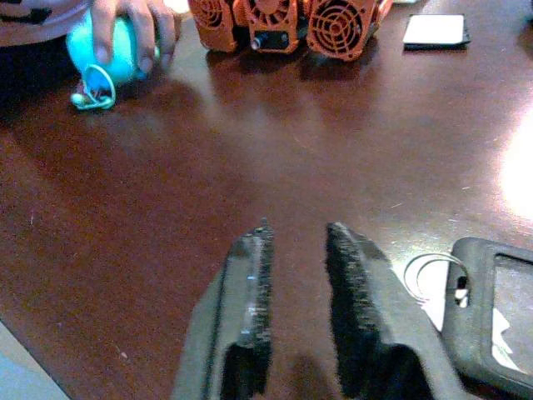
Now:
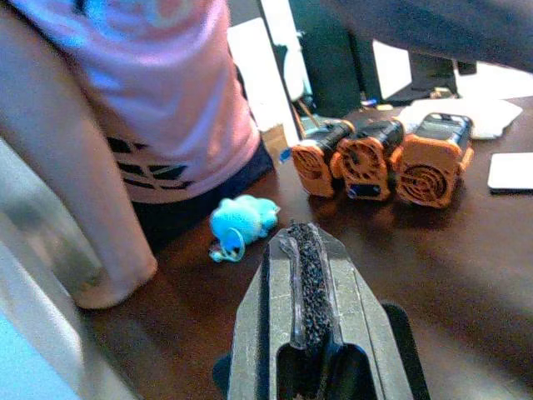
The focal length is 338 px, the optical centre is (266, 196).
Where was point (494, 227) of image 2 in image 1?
[402, 79]
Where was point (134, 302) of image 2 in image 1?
out of view
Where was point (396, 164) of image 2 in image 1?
[308, 4]
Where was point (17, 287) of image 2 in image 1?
out of view
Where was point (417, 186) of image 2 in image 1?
[329, 31]
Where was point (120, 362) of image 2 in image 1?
out of view
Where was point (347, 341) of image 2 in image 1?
on the gripper
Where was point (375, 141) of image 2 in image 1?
out of view
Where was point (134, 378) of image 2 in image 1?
out of view
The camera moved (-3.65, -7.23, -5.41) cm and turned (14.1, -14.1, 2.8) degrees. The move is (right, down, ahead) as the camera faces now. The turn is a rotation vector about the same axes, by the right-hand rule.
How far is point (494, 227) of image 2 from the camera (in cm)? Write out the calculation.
Match in image 1: (402, 79)
Lens distortion: small
With the camera's turn undone = (402, 79) rotated by (-14.1, 14.1, -2.8) degrees = (495, 148)
Shift in y = 148 - 227 = -79 px
Pixels from centre = 148 - 196 = -48 px
Depth = (focal length × move down - pixels from centre × move ahead) / shift = (338 × (-7.23) - (-48) × (-5.41)) / (-79) = (-2443.74 - 259.68) / (-79) = -2703.42 / (-79) = 34.2 cm
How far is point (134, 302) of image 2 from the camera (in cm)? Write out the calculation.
Match in image 1: out of view, so can't triangulate
Estimated depth ≈ 44.9 cm
